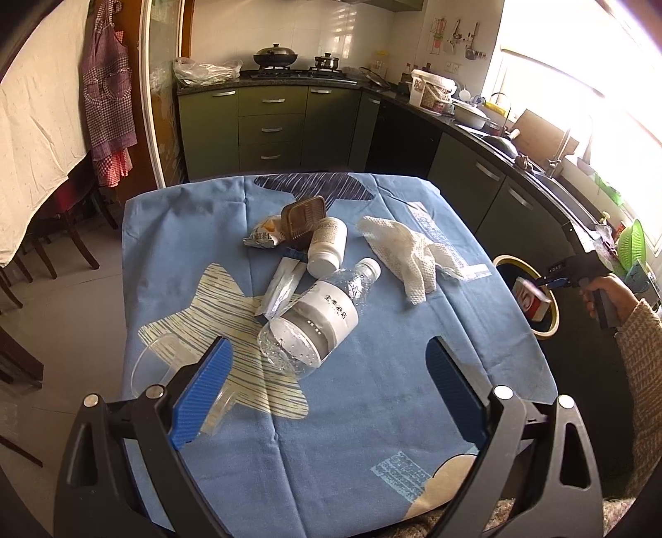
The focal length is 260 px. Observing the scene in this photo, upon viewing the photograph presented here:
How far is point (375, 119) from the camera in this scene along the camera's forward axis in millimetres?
1429

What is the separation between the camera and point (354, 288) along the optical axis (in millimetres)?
270

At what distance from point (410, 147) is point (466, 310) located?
1152 mm

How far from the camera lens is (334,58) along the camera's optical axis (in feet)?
4.722

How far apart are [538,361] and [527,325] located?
0.228 ft

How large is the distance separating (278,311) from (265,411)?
0.358 feet

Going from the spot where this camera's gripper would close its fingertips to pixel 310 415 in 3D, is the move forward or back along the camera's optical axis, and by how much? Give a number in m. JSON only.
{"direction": "forward", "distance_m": 0.090}

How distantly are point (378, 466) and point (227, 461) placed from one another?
0.474 feet

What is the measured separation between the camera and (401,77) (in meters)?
1.545

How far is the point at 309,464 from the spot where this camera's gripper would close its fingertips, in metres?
0.157

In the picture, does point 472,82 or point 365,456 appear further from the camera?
point 472,82

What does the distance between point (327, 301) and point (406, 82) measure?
1871mm

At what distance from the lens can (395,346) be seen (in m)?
0.284

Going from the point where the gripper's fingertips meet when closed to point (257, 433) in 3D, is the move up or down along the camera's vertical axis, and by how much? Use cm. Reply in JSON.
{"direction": "down", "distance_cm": 11.9}

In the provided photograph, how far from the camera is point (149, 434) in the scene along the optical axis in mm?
47

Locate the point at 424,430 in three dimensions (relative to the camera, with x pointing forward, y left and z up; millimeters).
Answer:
(218, -102, -169)

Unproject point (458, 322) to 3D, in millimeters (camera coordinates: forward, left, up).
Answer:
(316, -180, -71)

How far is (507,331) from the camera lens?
31.3cm

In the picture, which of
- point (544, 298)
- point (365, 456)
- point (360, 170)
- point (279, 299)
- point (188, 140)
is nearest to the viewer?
point (365, 456)

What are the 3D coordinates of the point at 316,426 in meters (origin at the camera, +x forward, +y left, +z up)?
(0.214, 0.012, -0.150)

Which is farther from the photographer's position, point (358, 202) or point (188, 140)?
point (188, 140)

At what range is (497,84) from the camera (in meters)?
1.018

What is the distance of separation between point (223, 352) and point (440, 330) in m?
0.283

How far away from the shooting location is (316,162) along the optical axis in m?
1.865

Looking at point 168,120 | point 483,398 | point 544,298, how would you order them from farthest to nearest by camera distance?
point 168,120 > point 544,298 > point 483,398

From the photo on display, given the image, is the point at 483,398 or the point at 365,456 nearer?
the point at 483,398

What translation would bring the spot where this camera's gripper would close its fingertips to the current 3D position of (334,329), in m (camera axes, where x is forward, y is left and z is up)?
(0.107, -0.006, -0.020)
